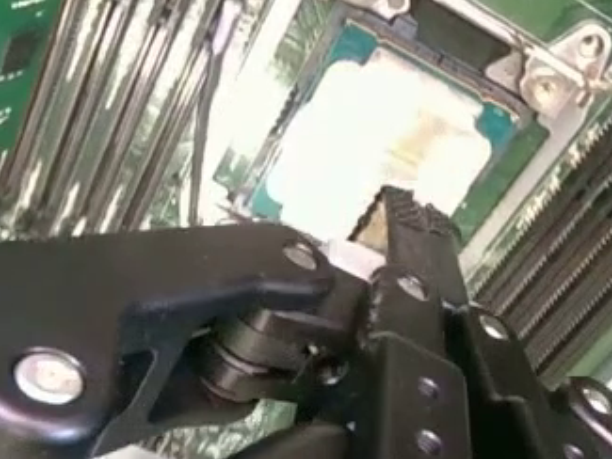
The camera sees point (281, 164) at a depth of 0.179 m.
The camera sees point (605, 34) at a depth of 0.163 m.
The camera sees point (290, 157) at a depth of 0.177 m.
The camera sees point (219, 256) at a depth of 0.103 m.
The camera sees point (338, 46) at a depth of 0.165 m.
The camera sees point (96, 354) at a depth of 0.076 m.
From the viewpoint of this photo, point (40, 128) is 0.184 m away.
